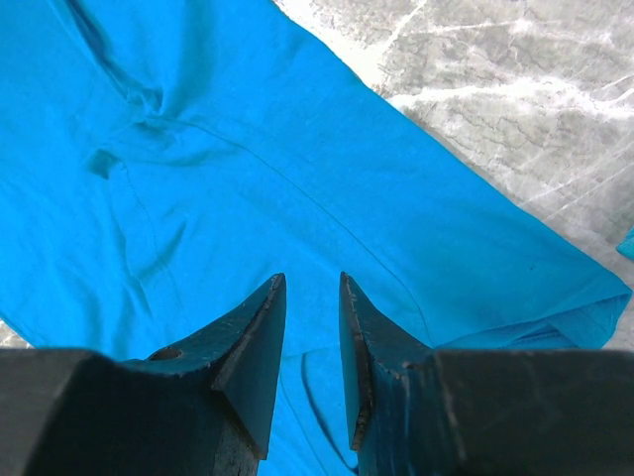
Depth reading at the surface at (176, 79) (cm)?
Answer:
22.9 cm.
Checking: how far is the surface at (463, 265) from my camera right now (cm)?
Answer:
20.4 cm.
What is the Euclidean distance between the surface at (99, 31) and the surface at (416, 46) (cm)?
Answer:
19.4 cm.
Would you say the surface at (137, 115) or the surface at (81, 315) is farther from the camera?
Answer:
The surface at (81, 315).
